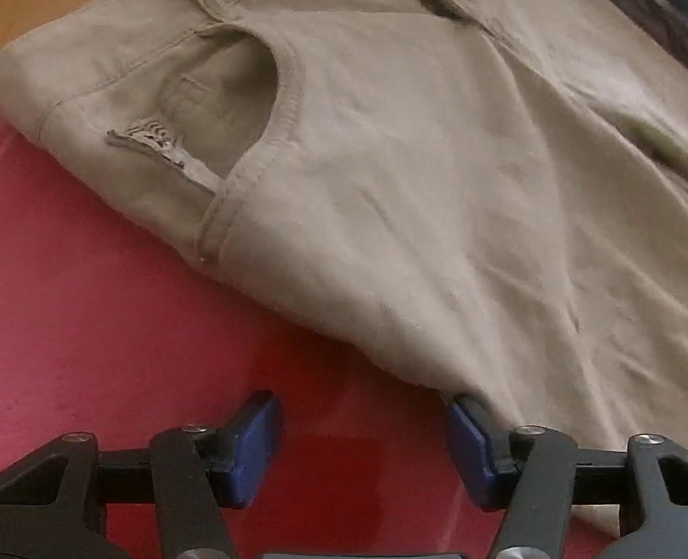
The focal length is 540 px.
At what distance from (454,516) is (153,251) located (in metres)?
0.13

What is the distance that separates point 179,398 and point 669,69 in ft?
1.60

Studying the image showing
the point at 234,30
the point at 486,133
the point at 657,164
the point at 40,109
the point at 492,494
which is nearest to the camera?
the point at 492,494

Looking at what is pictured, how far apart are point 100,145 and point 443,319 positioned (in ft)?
0.38

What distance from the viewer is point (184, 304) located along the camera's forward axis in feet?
0.54

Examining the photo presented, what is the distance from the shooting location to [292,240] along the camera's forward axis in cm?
14.5

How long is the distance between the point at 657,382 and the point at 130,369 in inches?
9.04

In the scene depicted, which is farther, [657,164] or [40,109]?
[657,164]

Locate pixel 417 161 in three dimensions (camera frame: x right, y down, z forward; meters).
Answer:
(0.027, -0.043, 0.194)

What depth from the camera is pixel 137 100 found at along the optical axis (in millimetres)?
167

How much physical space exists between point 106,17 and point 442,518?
0.22 metres

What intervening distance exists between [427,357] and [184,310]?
0.08 metres

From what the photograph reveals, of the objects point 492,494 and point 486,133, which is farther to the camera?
point 486,133

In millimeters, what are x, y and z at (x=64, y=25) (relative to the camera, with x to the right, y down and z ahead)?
(-107, -96, 168)

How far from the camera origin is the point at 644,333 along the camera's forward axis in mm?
233

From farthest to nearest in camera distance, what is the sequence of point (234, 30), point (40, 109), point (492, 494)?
1. point (234, 30)
2. point (40, 109)
3. point (492, 494)

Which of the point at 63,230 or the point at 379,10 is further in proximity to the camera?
the point at 379,10

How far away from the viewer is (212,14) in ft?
0.64

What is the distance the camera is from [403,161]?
18.9 centimetres

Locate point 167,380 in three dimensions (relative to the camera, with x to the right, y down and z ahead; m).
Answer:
(-0.052, 0.030, 0.151)

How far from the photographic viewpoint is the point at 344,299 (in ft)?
0.48

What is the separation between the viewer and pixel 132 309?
0.16 m

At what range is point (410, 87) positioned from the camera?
0.22 metres
